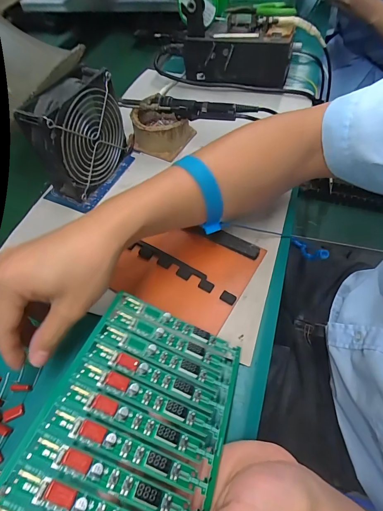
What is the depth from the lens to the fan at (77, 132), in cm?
37.9
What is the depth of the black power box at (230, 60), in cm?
51.4
